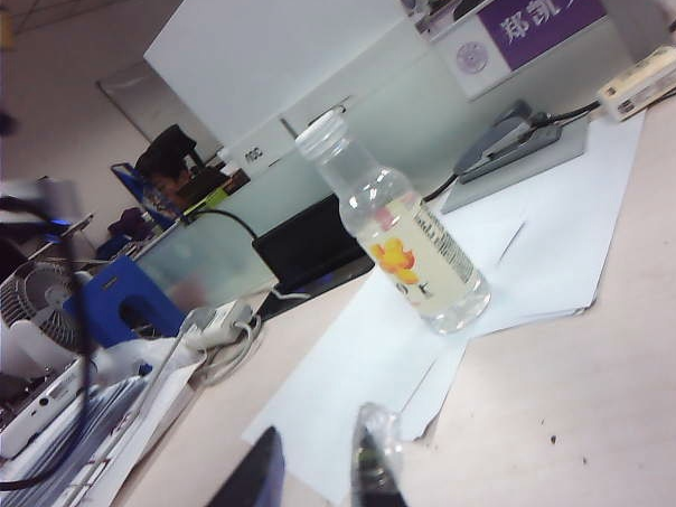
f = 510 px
Tell the distance of the fingers tips to the bottle located at (386, 215). Tell me briefly.

The gap between the jaw tips and the bottle located at (386, 215) is about 29.8 cm.

